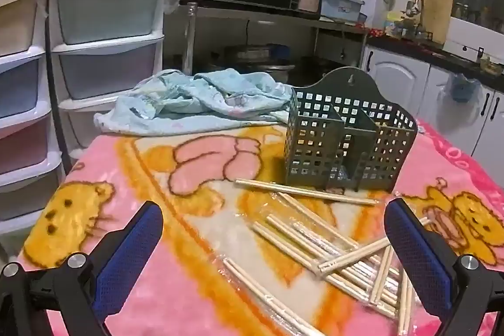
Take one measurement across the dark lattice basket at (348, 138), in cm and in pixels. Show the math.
True size ≈ 17.6 cm
Edge pixels: (345, 188), (358, 69)
Size in the image = √((358 − 345)² + (188 − 69)²) = 120 px
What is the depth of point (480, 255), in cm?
25.6
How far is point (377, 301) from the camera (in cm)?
20.0
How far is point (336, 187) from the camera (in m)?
0.379
